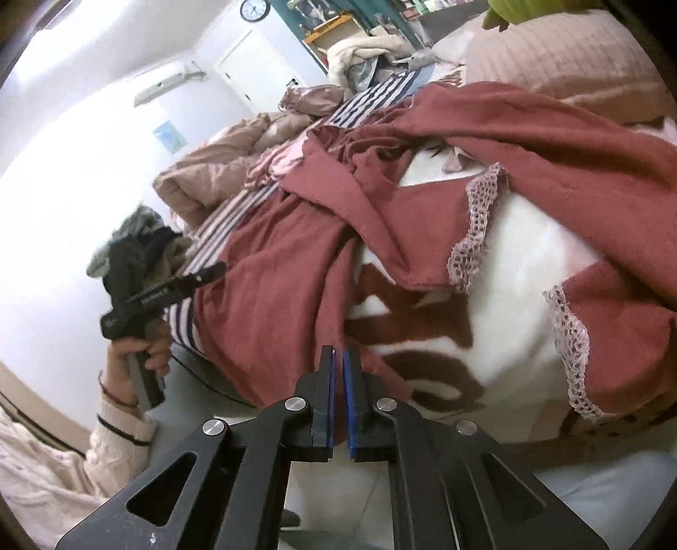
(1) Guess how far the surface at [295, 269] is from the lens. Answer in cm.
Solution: 19.6 centimeters
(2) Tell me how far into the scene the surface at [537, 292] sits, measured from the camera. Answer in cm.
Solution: 8.9 centimeters
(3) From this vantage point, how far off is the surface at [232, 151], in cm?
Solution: 95.1 centimeters
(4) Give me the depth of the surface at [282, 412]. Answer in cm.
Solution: 7.5 centimeters
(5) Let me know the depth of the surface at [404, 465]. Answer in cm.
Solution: 5.2 centimeters
